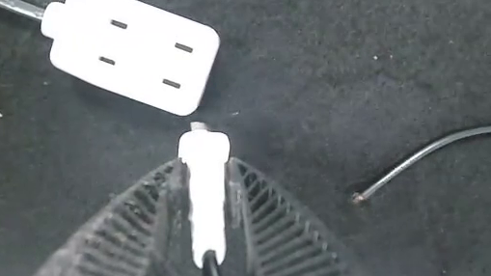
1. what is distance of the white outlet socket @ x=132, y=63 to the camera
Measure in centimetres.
The camera is 14 centimetres from the white outlet socket @ x=132, y=63.
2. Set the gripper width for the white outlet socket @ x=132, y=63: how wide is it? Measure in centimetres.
Looks like 3 centimetres.
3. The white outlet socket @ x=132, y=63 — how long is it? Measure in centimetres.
Probably 6 centimetres.
